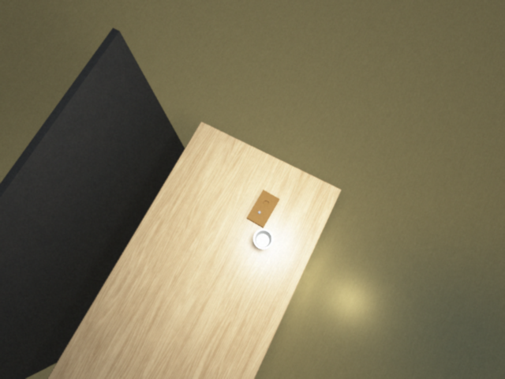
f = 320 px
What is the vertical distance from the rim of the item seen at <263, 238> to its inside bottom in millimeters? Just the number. 56
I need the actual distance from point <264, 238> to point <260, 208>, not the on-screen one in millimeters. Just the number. 96
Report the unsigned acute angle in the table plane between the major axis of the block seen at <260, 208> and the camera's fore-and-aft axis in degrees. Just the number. 28
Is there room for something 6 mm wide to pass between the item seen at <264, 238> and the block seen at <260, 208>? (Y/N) Y
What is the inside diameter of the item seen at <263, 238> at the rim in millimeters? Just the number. 51
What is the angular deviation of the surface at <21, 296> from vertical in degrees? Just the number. 0
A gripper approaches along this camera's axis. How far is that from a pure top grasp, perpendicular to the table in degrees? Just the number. 13
